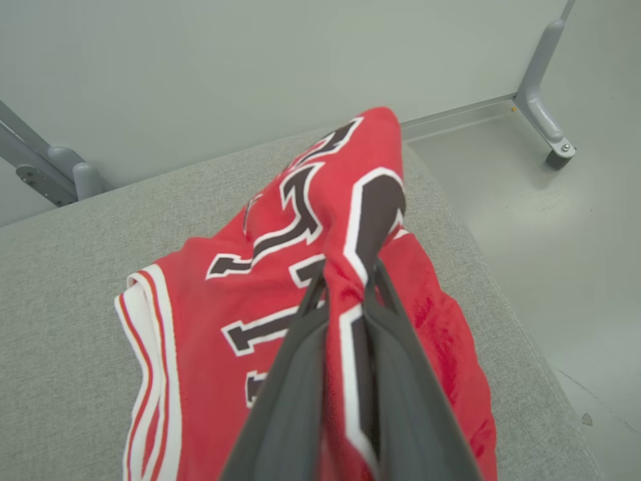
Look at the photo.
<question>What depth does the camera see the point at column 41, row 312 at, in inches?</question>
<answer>10.3 inches</answer>
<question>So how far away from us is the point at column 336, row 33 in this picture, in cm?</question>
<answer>51.0 centimeters</answer>
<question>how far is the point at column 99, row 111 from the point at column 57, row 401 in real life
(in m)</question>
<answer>0.444 meters</answer>
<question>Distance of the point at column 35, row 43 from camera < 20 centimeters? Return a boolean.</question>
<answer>false</answer>
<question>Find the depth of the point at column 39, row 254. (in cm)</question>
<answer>29.6 centimeters</answer>
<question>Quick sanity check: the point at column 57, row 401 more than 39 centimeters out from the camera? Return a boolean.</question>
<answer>false</answer>
